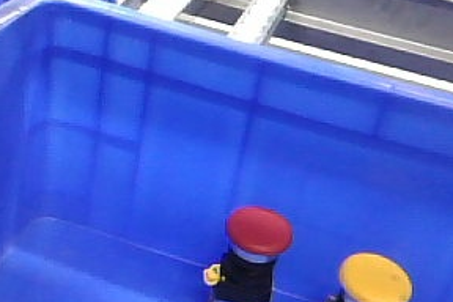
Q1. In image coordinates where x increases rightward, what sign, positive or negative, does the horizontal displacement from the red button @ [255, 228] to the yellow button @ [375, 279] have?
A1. Positive

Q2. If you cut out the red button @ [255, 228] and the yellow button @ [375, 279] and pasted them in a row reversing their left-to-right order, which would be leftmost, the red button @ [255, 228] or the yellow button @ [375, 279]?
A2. The yellow button

